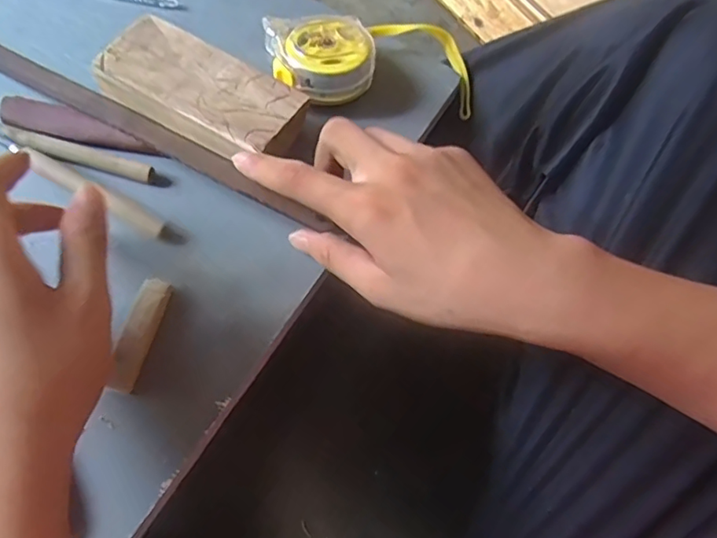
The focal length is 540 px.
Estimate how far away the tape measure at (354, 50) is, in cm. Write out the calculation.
Opposite edges: (266, 50), (468, 74)
Actual span ≈ 14.4 cm
Span in the image = √((468 - 266)² + (74 - 50)²) = 203 px
Distance from the camera = focal length · actual span / span in the image = 540 · 14.4 / 203 = 38.3 cm
